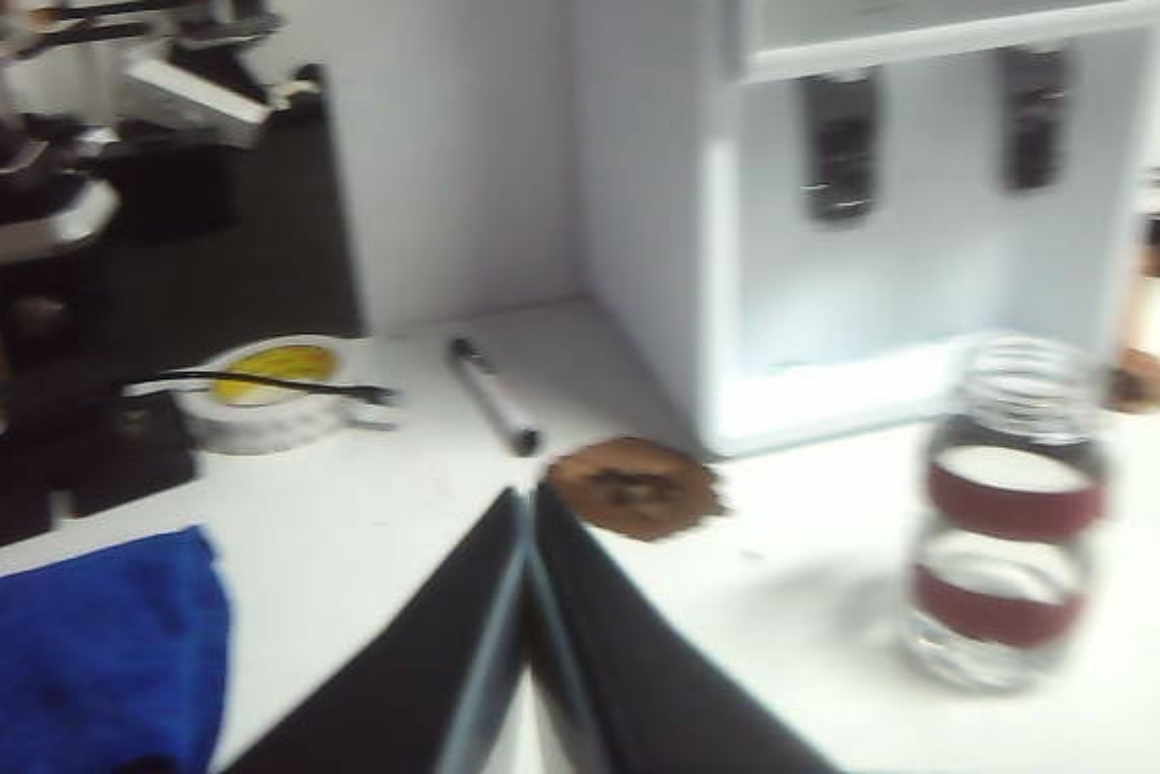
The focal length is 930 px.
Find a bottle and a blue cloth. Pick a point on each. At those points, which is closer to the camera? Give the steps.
Bottle: pixel (1013, 460), depth ~ 33.0 cm
Blue cloth: pixel (83, 662), depth ~ 41.6 cm
Comparison: 33.0 < 41.6
Closer to the camera: bottle
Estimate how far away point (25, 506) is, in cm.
59.1
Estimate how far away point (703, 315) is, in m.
0.517
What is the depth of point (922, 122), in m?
0.512
